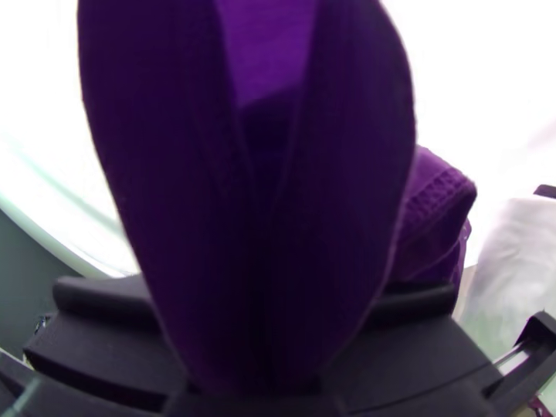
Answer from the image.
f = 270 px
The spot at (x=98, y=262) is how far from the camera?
995 mm
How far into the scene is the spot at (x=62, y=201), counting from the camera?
628 mm
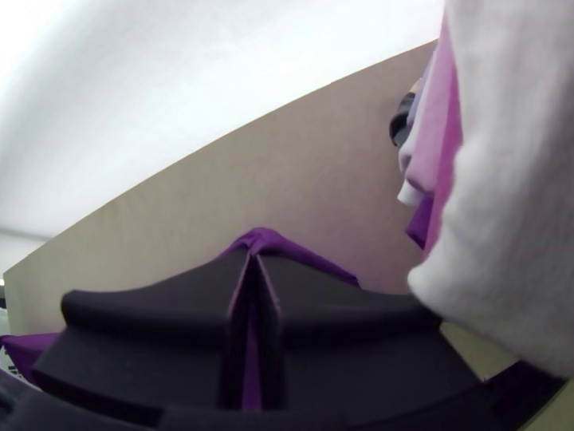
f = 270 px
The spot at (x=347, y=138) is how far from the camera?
193 mm
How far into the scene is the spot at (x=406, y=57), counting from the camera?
181 mm
